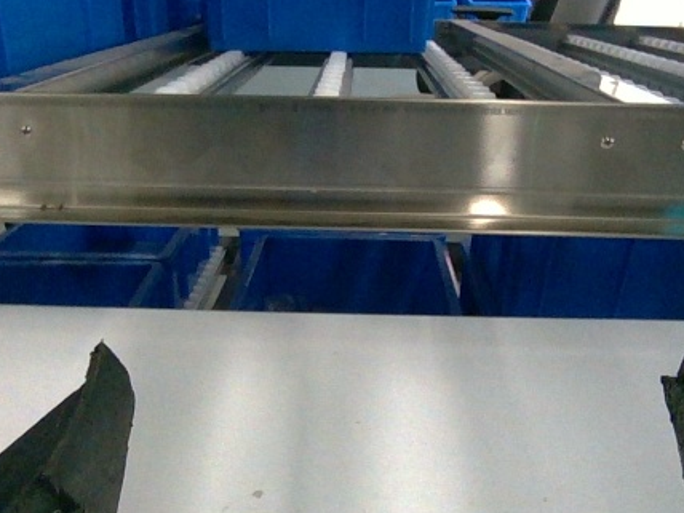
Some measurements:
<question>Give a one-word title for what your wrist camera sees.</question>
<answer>Storage</answer>
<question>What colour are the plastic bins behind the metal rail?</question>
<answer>Deep blue</answer>
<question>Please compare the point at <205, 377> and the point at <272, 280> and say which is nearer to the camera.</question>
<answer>The point at <205, 377> is in front.</answer>
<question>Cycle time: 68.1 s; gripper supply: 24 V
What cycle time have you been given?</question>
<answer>68.1 s</answer>
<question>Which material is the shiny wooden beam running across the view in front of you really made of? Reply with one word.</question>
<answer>Metal</answer>
